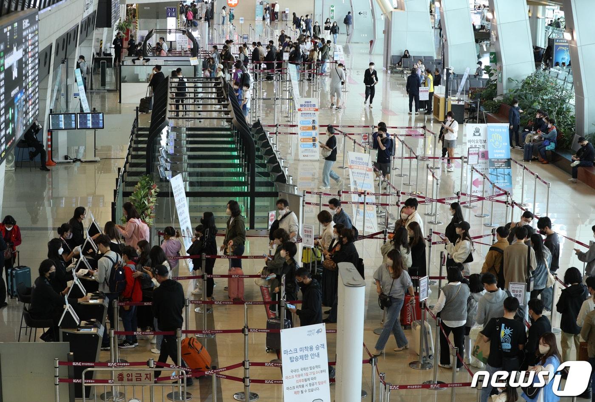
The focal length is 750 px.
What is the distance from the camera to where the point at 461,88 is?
25922 millimetres

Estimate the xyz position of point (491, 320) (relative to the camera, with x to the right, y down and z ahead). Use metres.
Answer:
(1.91, 1.18, 7.41)

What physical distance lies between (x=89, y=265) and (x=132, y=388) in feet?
7.46

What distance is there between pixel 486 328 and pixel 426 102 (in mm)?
19459

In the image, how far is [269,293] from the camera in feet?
33.2

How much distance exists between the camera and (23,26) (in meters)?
10.6

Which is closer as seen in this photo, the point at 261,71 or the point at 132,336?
the point at 132,336

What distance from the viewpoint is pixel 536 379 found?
6.86m

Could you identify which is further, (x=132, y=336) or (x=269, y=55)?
(x=269, y=55)

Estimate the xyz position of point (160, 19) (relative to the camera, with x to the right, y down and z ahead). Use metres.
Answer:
(-11.15, -14.74, 61.28)

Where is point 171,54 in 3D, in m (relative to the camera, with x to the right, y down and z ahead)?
(-5.53, -6.47, 33.19)

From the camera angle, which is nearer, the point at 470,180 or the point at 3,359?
the point at 3,359

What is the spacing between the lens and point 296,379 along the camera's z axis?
6348 mm

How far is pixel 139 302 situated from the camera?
9.13 metres

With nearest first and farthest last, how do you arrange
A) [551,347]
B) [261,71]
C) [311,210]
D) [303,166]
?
[551,347] < [311,210] < [303,166] < [261,71]

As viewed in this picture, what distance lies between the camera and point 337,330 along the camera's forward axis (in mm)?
6297

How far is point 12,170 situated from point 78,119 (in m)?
2.04

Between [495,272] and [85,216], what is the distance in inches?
335

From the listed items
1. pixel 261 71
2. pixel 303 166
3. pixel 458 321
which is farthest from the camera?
pixel 261 71

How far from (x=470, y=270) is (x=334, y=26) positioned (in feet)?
123

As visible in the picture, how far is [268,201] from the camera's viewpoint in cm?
1373

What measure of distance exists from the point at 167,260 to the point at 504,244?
4.27 metres

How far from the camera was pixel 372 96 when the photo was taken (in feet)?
86.1
